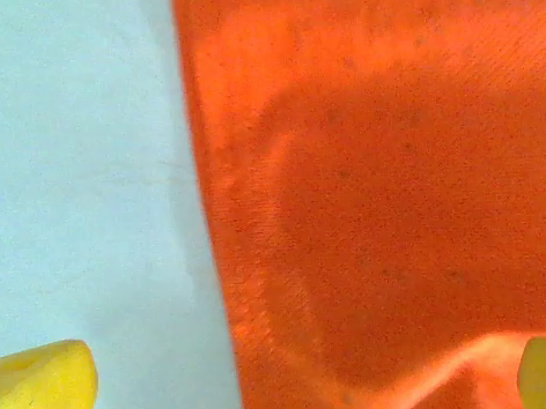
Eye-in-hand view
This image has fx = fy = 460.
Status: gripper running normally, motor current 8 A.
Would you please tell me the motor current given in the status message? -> 8 A
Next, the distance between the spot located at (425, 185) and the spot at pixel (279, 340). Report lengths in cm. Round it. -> About 7 cm
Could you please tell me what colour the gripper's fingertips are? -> Yellow
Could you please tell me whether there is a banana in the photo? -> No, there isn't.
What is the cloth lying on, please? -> A pale, light blue surface
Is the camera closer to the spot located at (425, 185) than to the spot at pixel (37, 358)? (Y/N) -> N
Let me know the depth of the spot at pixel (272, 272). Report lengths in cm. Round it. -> About 14 cm
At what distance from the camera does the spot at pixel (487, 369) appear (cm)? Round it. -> About 13 cm
